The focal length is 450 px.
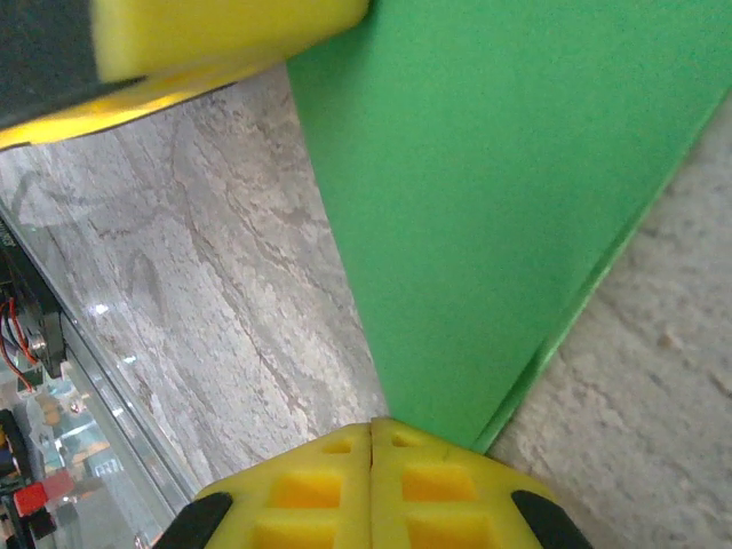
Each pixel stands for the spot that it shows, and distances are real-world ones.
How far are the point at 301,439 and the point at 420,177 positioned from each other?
0.081 m

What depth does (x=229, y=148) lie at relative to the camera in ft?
0.351

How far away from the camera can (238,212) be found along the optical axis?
111 mm

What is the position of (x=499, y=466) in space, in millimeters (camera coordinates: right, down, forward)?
(21, 30, 70)

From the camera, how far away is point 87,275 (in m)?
0.220

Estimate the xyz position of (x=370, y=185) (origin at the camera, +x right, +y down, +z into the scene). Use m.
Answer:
(0.000, -0.015, 0.077)

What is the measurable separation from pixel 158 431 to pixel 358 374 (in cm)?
15.5

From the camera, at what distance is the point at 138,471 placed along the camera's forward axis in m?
0.250

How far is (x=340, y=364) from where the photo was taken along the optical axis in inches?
3.88

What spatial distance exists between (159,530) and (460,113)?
0.282 meters

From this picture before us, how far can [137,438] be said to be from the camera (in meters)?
0.234

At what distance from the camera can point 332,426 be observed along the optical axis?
107 millimetres

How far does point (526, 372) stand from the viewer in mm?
66

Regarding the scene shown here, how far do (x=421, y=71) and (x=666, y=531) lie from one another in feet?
0.235

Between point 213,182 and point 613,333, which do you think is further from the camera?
point 213,182

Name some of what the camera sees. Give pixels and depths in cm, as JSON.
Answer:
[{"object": "paper", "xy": [492, 206], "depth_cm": 6.2}]

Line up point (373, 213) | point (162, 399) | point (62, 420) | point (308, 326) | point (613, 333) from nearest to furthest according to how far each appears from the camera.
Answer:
point (613, 333) → point (373, 213) → point (308, 326) → point (162, 399) → point (62, 420)

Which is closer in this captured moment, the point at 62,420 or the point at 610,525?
the point at 610,525
